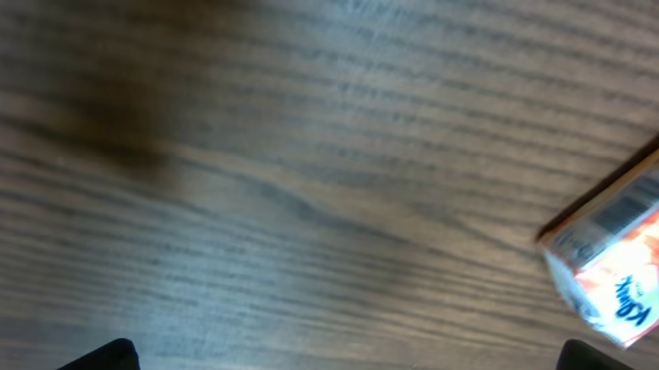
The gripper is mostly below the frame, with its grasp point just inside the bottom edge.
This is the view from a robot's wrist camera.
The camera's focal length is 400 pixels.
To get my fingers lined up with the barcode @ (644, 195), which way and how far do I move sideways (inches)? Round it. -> The left/right displacement of the barcode @ (644, 195) relative to the tool tip is 4 in right.
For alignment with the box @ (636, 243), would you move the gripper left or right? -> To center on the box @ (636, 243), the arm must translate right.
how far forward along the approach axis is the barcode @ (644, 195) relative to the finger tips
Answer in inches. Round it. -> The approach-axis offset between the TCP and the barcode @ (644, 195) is 2 in.
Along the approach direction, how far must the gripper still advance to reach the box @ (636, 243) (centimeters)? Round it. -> In the gripper's forward direction, the gap from the tips to the box @ (636, 243) measures 5 cm.
